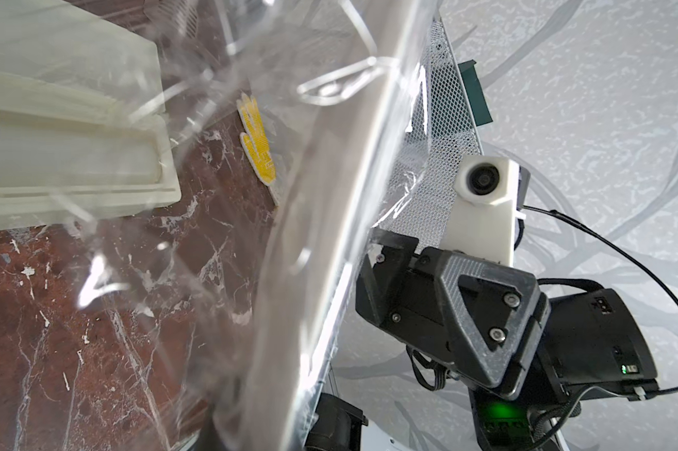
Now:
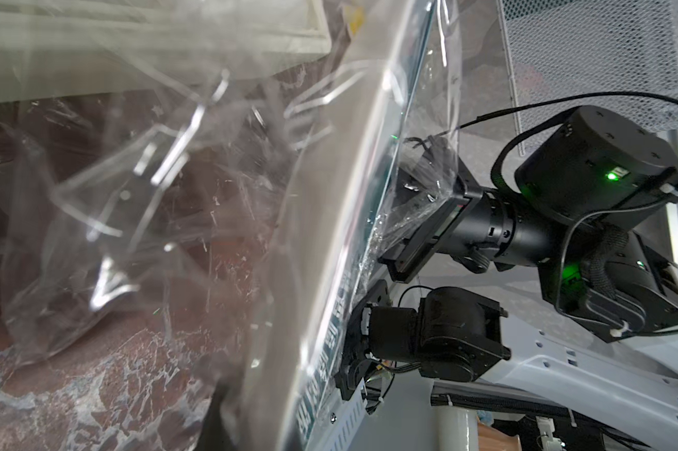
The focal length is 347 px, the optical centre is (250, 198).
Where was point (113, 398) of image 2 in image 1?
out of view
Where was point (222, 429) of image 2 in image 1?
on the gripper
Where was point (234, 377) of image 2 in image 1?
on the gripper
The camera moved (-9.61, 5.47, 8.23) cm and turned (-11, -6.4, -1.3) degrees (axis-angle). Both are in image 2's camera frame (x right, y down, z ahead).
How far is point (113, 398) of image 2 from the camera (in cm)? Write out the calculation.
Match in image 1: out of view, so can't triangulate
Depth ≈ 19.9 cm
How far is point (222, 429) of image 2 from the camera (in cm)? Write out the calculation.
Match in image 1: it moves with the camera, so can't triangulate
Depth ≈ 7.2 cm
